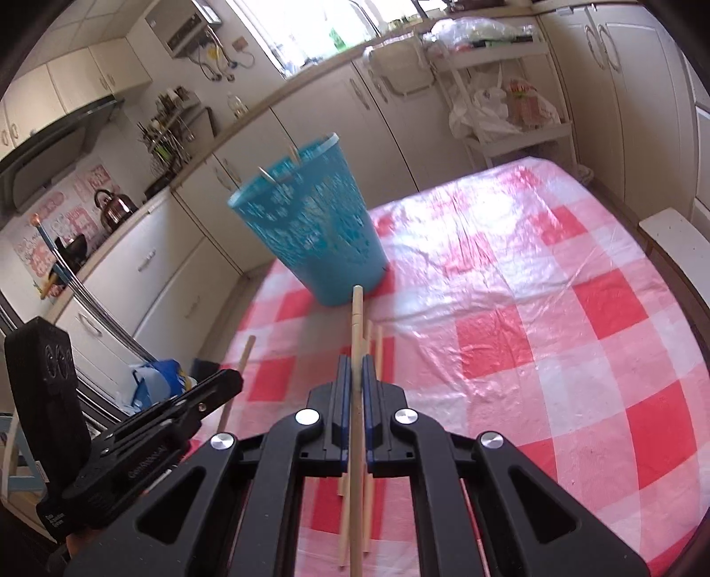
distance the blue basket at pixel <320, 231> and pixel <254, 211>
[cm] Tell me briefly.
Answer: It's about 6.1 cm.
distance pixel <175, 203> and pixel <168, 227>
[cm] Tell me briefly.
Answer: It's about 15.5 cm.
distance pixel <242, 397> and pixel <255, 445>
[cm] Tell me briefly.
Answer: It's about 23.3 cm.
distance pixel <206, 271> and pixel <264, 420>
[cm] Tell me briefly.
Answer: It's about 131.7 cm.
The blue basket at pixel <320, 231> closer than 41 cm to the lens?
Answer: Yes.
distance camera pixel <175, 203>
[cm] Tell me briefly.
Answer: Roughly 116.6 cm.
